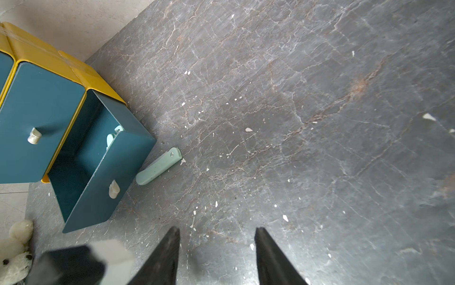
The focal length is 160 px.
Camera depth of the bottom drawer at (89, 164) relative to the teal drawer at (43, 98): farther.
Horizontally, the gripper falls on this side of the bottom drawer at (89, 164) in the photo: right
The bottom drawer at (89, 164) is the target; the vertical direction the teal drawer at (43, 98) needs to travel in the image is down.
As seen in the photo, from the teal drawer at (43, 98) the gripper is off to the right.
